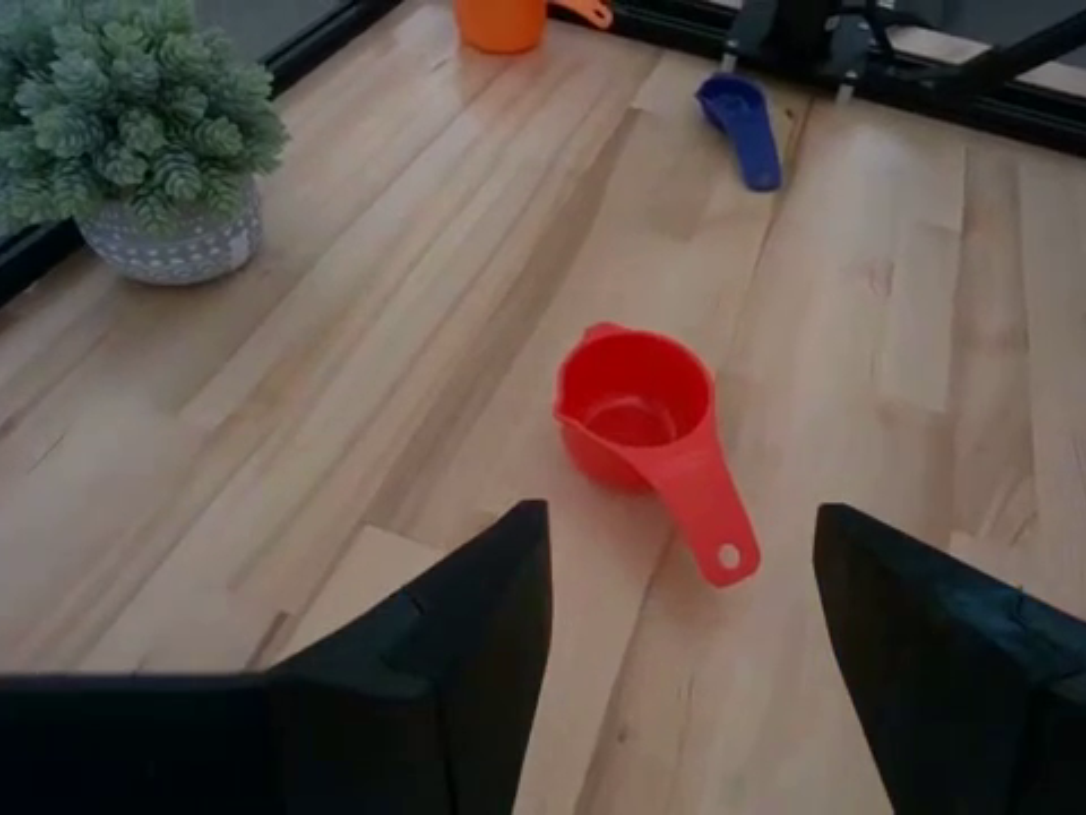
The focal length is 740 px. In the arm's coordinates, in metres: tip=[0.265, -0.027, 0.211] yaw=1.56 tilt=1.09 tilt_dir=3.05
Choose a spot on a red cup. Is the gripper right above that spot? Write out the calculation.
Red cup: pixel (636, 388)
Going straight down, the gripper lands: below the image
Offset right in the image ≈ 0.022 m
Offset up in the image ≈ 0.220 m
Image right, in the arm's axes = (cos(yaw), sin(yaw)) = (cos(1.56), sin(1.56)) = (0.011, 1.000)
Image up, in the arm's axes = (-sin(yaw), cos(yaw)) = (-1.000, 0.011)
Move = offset right × image right + offset up × image up = 0.022 × (0.011, 1.000) + 0.220 × (-1.000, 0.011) = (-0.220, 0.024) m
Target = tip + move = (0.265, -0.027) + (-0.220, 0.024) = (0.045, -0.003) m
Length of the move = √((-0.220)² + 0.024²) = 0.221 m
Lined up (within 0.02 m)? 0.221 ≥ 0.02, so no
